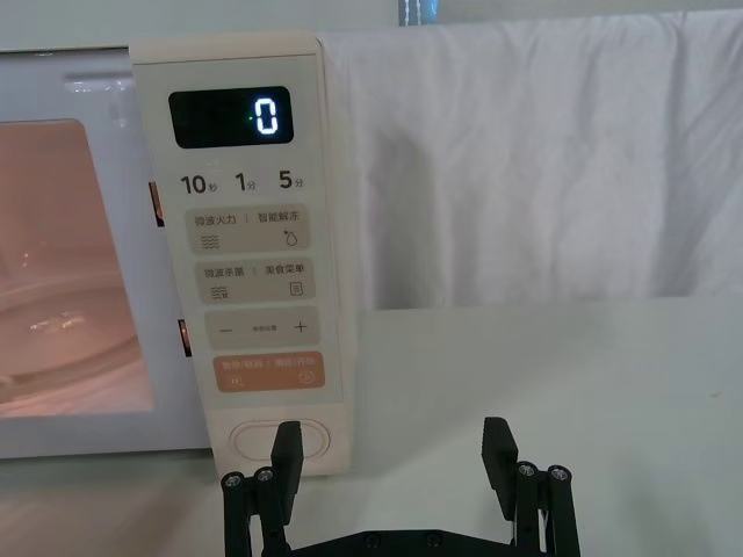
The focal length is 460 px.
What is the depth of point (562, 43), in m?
0.500
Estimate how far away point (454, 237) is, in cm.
57.6
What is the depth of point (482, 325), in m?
0.471
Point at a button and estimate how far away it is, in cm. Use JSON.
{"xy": [255, 441], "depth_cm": 26.4}
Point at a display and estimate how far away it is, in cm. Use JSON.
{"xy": [231, 117], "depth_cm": 20.0}
